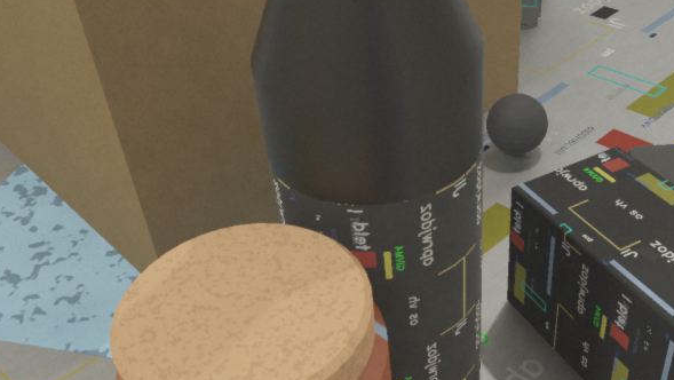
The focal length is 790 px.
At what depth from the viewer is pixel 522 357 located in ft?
1.254

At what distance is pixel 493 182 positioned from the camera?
49.8 cm

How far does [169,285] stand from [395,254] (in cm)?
7.5

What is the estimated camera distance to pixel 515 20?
21.39 inches

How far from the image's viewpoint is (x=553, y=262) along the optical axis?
357 millimetres

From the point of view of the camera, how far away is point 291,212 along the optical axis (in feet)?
0.880

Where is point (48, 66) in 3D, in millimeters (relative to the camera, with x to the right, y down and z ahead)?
(-148, -63, 408)

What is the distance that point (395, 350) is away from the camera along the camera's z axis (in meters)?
0.288

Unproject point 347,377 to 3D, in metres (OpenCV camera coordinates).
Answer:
(0.003, 0.049, 0.206)

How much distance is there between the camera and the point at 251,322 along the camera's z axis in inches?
8.44

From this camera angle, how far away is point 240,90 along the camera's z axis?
0.410 m

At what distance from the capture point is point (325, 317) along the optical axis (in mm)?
213

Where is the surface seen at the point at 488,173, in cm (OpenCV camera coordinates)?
(9.8, -1.1, 50.6)
